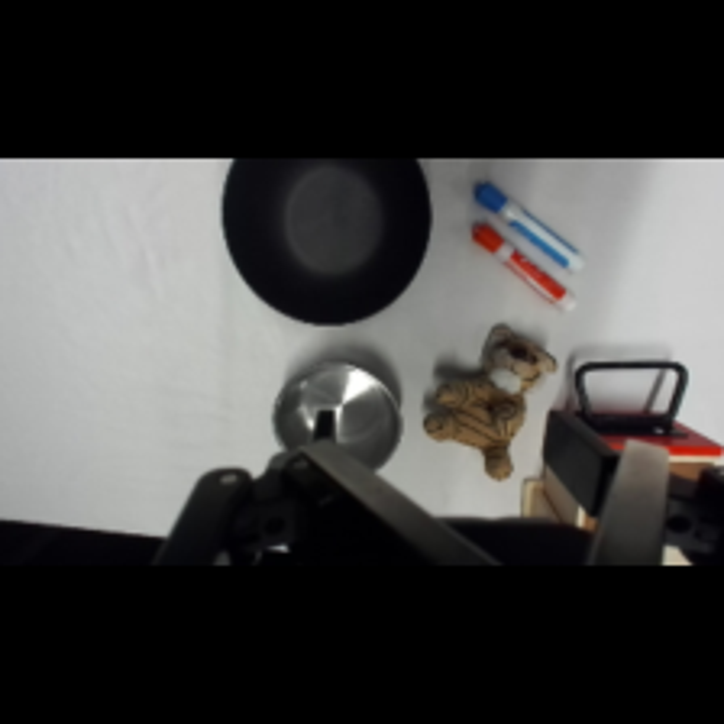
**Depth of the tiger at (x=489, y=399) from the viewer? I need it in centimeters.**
approximately 39.1 cm

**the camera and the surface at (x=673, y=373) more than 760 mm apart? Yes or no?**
no

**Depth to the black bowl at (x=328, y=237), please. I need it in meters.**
approximately 0.389 m

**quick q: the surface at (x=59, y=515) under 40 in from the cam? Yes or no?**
yes

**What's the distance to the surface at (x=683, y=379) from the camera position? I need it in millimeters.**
approximately 377 mm

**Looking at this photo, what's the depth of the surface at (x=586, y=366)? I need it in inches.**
approximately 15.3 in

